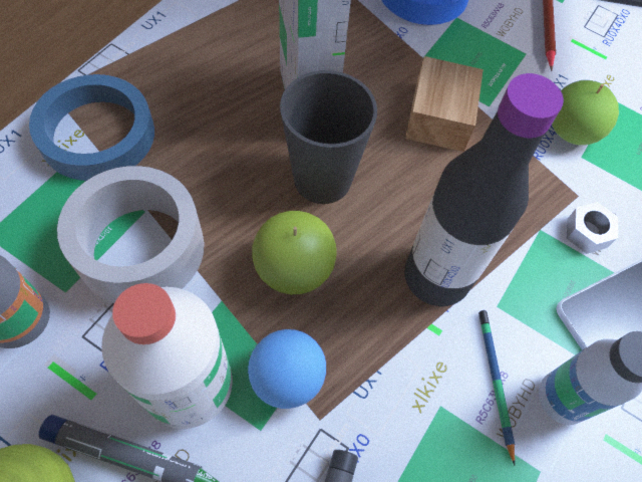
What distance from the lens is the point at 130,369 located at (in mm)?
342

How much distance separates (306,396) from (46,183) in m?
0.30

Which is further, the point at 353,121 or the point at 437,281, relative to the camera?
the point at 353,121

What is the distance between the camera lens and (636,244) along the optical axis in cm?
53.7

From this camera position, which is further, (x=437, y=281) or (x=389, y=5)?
(x=389, y=5)

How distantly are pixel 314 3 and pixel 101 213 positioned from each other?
9.45 inches

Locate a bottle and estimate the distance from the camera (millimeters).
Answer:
(168, 354), 338 millimeters

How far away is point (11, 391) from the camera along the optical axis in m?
0.46

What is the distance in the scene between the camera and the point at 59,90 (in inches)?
21.76

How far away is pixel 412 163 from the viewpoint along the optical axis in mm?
565

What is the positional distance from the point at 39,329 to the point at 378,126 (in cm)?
34.4

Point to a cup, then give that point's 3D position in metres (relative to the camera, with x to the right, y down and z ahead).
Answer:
(326, 121), at (0.005, -0.104, 0.521)

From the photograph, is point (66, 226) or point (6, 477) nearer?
point (6, 477)

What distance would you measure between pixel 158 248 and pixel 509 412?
0.32m

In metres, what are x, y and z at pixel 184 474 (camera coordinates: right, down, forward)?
(-0.093, 0.160, 0.417)

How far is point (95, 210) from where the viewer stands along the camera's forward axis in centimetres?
49.4

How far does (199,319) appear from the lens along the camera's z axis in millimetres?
357

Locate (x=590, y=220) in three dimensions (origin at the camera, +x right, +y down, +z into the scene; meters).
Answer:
(0.250, -0.019, 0.542)

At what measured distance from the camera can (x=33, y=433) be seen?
44.2 centimetres
